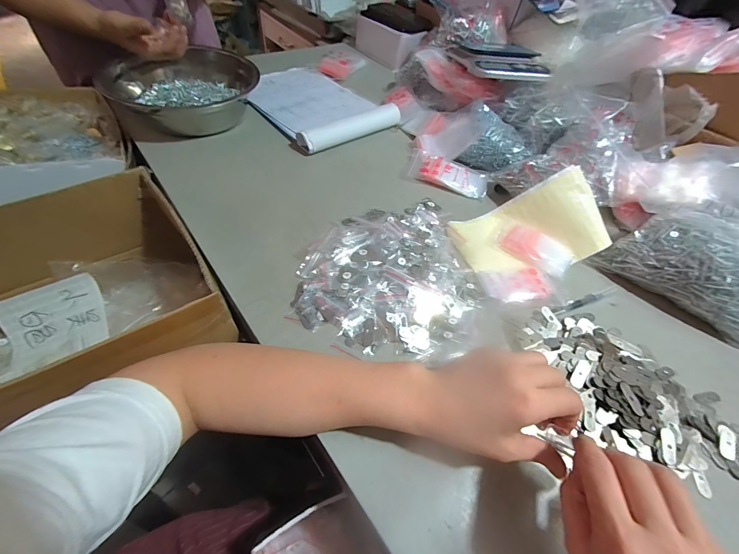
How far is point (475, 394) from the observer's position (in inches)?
9.91

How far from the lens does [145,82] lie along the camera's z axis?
0.554 metres

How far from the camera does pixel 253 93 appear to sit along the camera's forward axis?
25.28 inches

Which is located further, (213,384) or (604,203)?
(604,203)

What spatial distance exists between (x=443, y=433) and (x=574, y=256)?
1.194 feet

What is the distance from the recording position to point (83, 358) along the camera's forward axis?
27.1cm

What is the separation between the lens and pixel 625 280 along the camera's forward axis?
0.456m

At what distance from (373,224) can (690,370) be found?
0.431 meters

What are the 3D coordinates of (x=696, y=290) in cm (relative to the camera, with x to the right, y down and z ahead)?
(41.4, 1.7, 40.0)

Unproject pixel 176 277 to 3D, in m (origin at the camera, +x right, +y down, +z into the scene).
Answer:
(-0.317, 0.000, 0.518)

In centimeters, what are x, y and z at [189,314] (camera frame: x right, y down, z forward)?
(-17.8, 3.7, 31.2)

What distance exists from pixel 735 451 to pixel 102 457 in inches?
21.78

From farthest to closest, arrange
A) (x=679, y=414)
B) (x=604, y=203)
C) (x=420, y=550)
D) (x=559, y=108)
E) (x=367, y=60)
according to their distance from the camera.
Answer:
1. (x=367, y=60)
2. (x=559, y=108)
3. (x=604, y=203)
4. (x=679, y=414)
5. (x=420, y=550)

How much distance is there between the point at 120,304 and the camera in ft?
1.627

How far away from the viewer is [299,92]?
669 mm

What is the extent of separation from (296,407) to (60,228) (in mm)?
427

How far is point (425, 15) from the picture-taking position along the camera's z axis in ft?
2.689

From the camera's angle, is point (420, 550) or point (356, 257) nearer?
point (420, 550)

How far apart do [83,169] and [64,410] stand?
40.9 centimetres

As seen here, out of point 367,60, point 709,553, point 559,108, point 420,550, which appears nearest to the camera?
point 709,553

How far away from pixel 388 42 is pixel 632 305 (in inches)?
31.20

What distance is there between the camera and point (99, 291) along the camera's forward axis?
1.519 ft

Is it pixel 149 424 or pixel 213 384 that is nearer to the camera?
pixel 149 424
